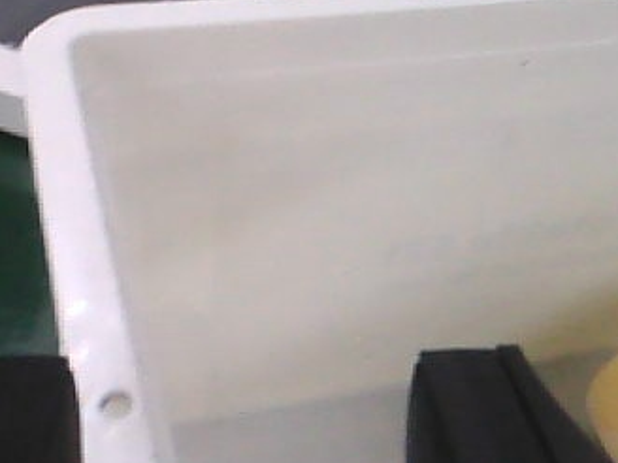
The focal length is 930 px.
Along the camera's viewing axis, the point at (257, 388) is 0.418 meters out.
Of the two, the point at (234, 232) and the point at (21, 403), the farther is the point at (234, 232).
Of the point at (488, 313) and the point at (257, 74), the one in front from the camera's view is the point at (257, 74).
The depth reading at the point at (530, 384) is 0.105 meters.
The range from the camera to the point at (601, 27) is 0.329 meters.
